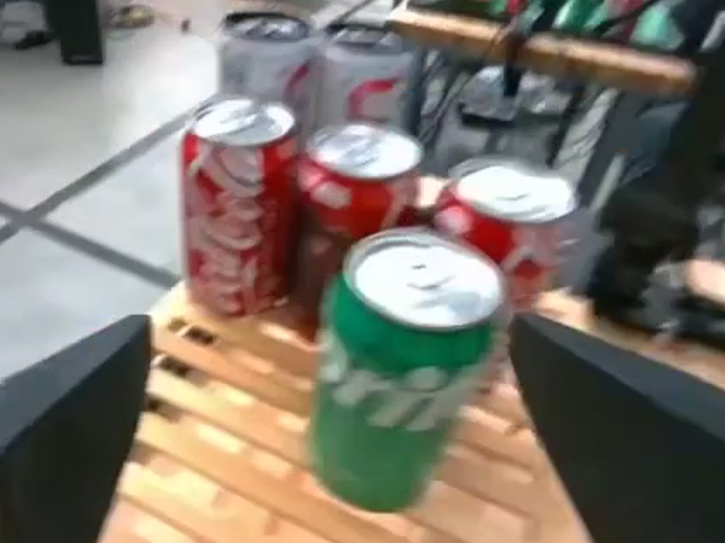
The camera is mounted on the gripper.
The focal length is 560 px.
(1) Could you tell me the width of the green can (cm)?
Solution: 6.1
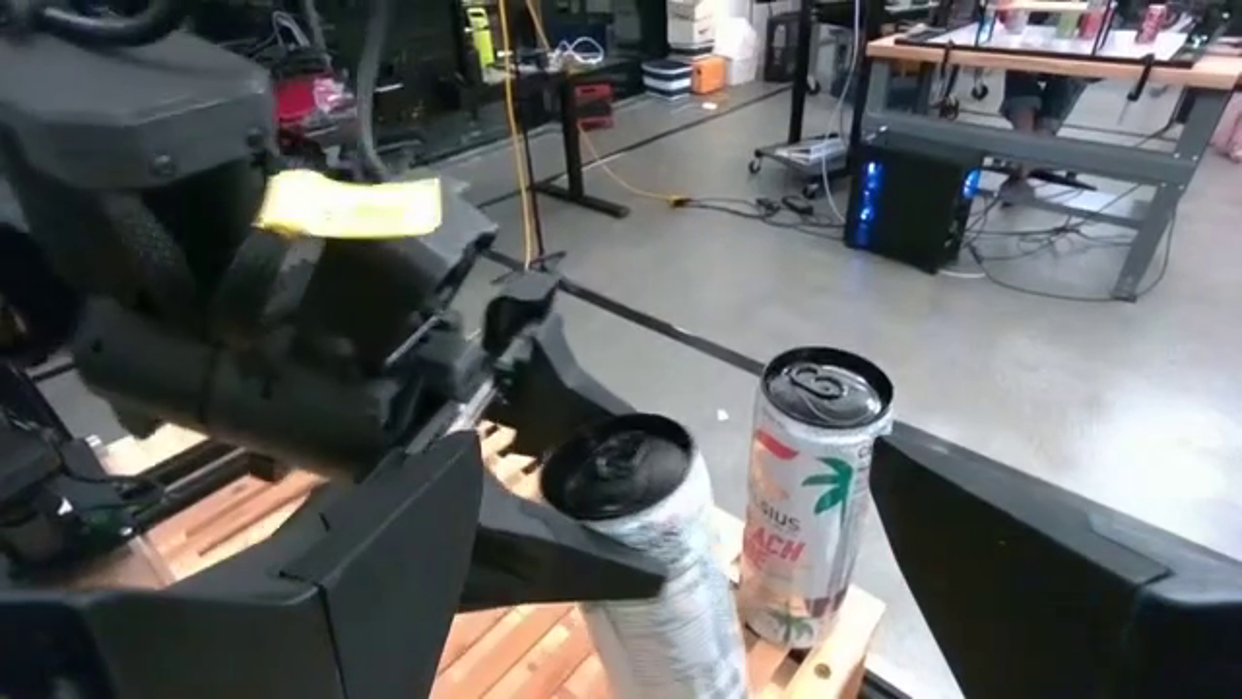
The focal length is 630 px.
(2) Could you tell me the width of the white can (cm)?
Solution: 5.1
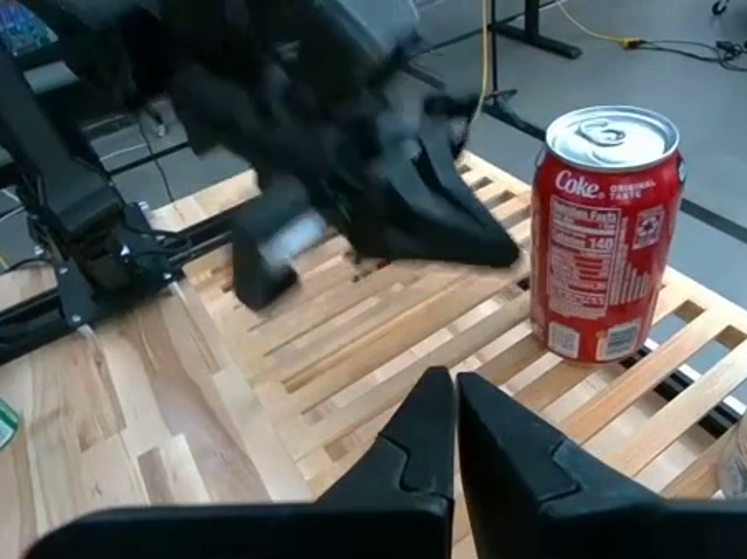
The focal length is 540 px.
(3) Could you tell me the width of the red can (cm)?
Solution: 6.4
